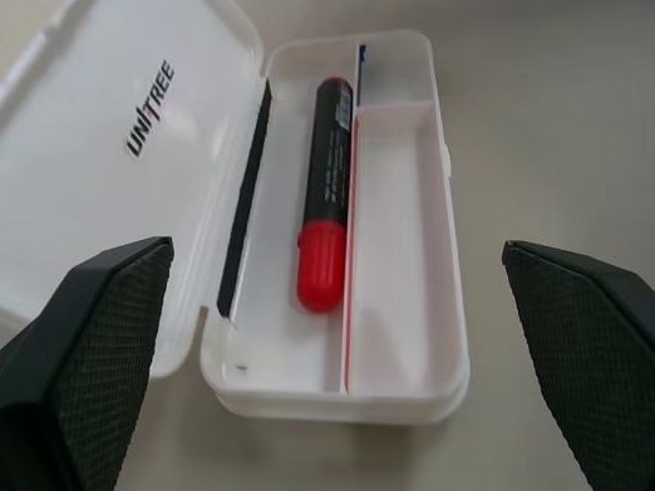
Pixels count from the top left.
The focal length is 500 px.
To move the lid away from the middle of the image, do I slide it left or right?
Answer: Left
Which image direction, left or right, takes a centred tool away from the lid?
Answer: Right
